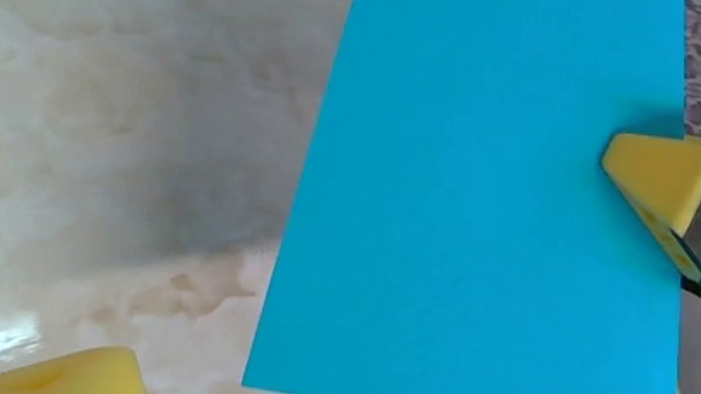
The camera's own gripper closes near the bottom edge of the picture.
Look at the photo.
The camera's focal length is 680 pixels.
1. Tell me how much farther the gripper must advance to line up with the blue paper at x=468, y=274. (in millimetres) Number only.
99
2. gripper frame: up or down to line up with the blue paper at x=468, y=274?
down
